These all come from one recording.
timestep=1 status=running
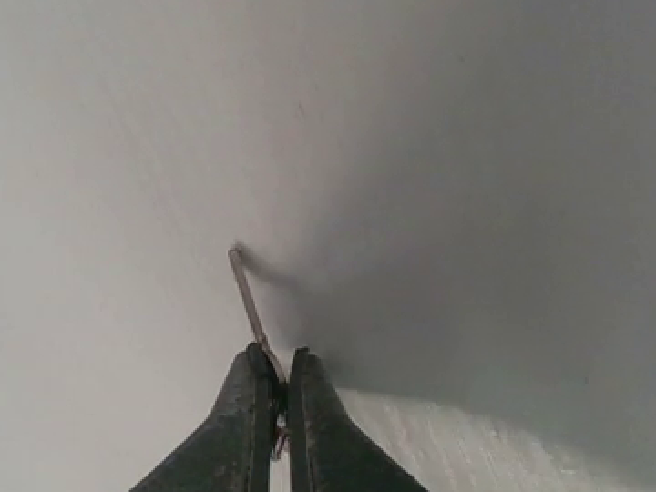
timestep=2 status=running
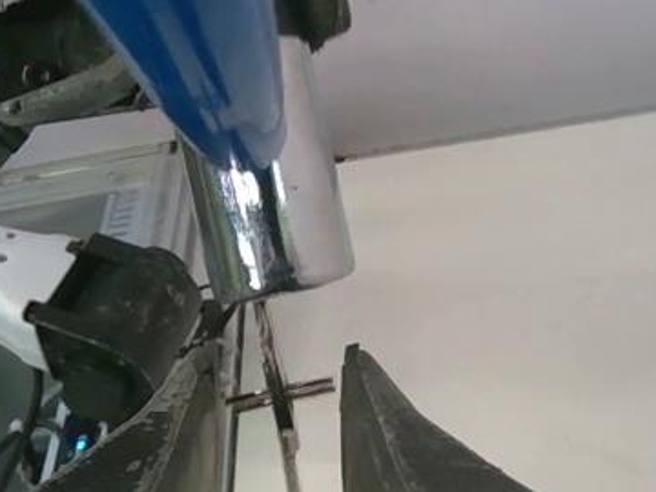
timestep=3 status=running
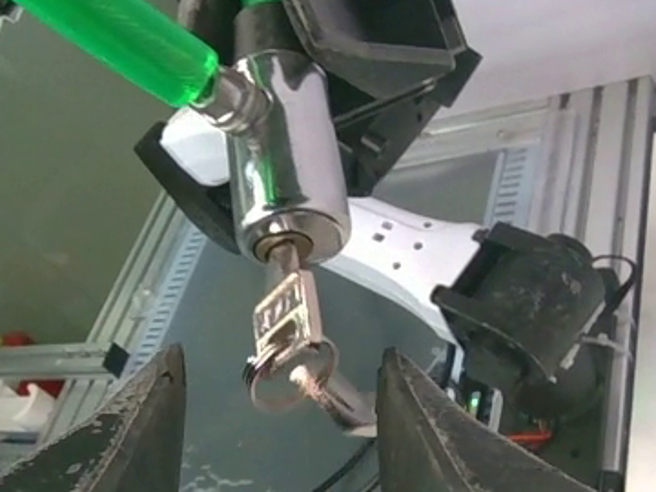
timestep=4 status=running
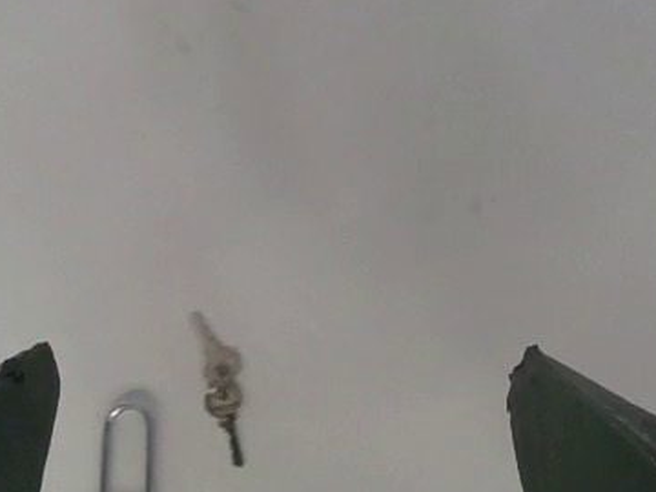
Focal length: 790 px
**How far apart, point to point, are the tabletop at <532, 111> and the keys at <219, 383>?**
It's about 168 millimetres.

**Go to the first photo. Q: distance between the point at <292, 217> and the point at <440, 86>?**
About 41 millimetres.

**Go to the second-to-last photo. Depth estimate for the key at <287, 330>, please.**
It's roughly 137 millimetres from the lens.

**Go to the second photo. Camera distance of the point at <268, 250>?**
It's roughly 117 millimetres from the lens.

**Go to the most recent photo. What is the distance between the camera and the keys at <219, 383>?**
321 millimetres or so.

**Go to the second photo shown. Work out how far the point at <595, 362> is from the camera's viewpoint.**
Estimated at 493 millimetres.

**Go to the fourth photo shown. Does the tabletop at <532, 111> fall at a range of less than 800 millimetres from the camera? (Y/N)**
Y.

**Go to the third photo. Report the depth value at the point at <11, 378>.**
Roughly 888 millimetres from the viewpoint.

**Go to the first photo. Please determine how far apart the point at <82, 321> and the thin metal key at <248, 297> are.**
The distance is about 77 millimetres.

